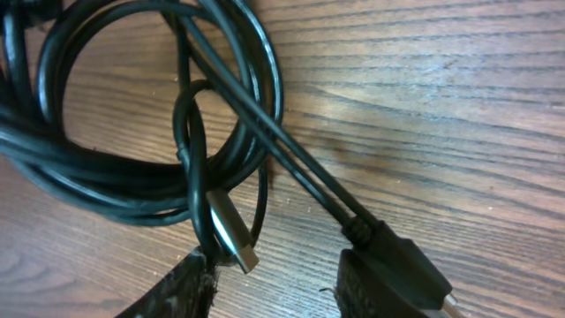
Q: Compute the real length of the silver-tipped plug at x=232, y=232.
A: roughly 2.7 cm
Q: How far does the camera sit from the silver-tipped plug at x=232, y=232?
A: roughly 8.5 cm
